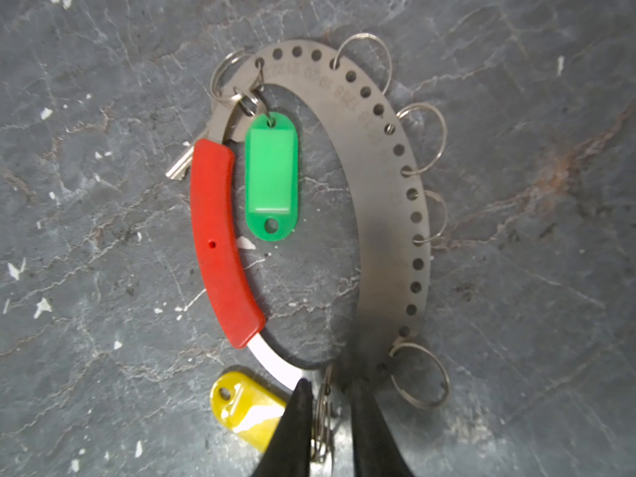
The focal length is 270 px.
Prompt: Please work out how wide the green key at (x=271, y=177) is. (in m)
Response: 0.02m

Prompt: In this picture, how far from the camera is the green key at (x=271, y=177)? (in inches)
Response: 4in

